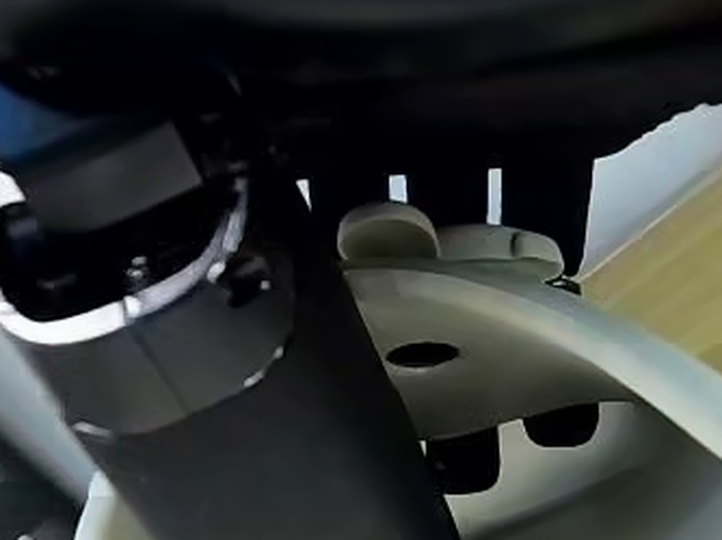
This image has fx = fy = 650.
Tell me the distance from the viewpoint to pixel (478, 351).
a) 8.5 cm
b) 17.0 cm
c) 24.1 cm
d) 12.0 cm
a
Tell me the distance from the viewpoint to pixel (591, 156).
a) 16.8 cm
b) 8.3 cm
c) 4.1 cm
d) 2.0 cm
b
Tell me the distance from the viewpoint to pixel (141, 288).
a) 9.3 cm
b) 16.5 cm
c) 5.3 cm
c
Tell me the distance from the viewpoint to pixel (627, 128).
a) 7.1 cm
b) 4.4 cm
a
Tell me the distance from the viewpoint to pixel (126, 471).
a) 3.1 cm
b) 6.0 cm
b
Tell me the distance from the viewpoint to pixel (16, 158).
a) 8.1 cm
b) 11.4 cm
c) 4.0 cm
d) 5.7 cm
d
